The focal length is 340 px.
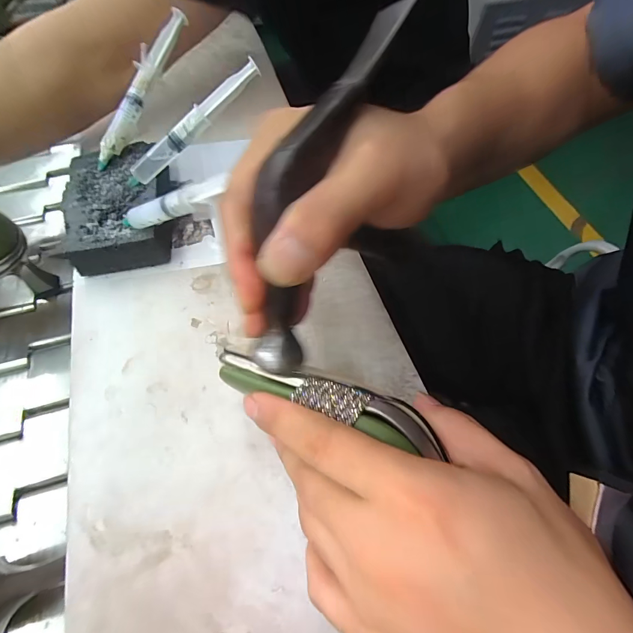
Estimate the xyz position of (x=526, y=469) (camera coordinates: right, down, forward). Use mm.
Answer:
(87, 63, 139)

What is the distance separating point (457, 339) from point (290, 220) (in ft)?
1.44

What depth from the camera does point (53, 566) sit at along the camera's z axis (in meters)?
0.22

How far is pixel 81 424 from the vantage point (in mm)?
235

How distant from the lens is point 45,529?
0.25 m

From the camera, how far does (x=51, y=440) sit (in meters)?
0.28

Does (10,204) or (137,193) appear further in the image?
(10,204)

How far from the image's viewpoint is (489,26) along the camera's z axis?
102.7 centimetres

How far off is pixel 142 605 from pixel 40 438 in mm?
176

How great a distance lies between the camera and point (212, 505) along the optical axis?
21.4 centimetres

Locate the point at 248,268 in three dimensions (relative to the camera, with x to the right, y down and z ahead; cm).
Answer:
(-3.0, -2.1, 15.0)

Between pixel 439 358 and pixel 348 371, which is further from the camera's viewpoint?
pixel 439 358

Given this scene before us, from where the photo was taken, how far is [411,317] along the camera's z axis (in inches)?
20.32

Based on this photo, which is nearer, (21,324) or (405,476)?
(405,476)

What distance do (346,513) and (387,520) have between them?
2.1 centimetres

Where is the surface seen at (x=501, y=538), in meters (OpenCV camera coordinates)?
(0.062, 0.074, 0.113)

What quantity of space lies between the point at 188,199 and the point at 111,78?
23.3 centimetres

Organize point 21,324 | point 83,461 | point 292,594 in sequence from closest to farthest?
point 292,594
point 83,461
point 21,324

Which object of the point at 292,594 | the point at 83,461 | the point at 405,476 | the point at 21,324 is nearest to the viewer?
the point at 405,476

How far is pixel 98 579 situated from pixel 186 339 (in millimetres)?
155

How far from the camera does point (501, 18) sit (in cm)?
102.6

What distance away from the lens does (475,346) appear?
19.53 inches

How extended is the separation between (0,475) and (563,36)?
1.830 feet
